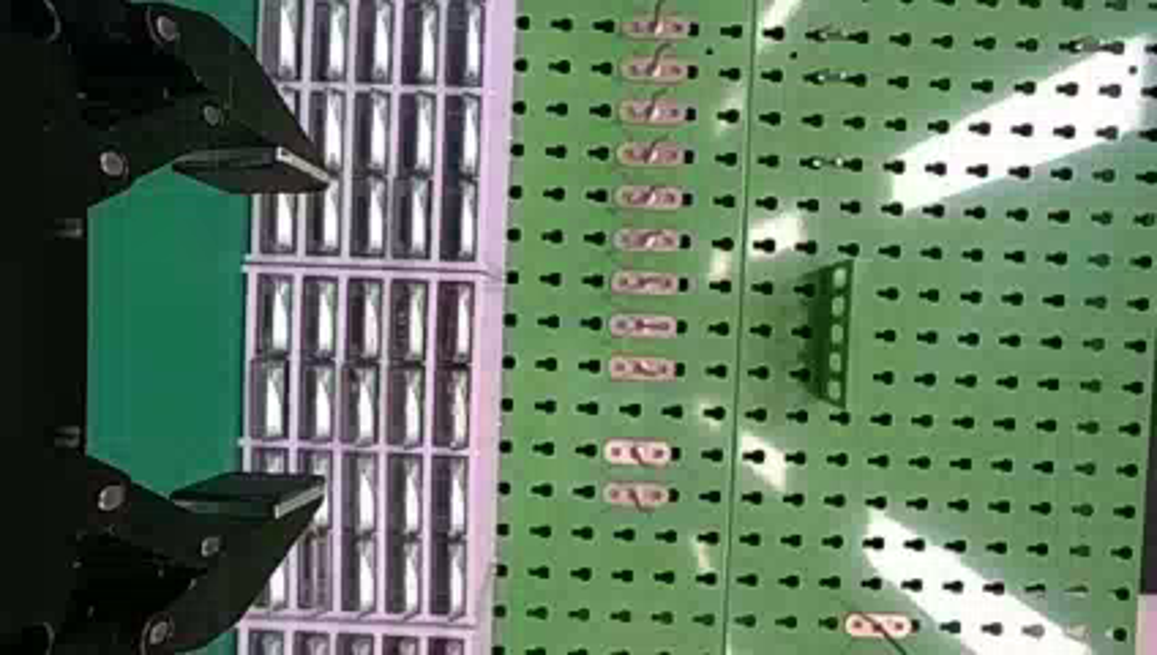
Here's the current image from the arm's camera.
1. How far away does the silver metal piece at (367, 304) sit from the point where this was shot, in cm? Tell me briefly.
Somewhere near 53.8 cm.
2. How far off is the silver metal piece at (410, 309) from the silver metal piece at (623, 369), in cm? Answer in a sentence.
They're about 26.6 cm apart.
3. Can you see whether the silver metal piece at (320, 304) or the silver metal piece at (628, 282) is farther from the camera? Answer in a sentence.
The silver metal piece at (628, 282) is the more distant one.
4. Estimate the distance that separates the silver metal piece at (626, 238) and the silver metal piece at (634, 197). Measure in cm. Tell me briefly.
About 4.9 cm apart.
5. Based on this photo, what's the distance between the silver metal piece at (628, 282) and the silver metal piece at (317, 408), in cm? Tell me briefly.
Roughly 35.8 cm.
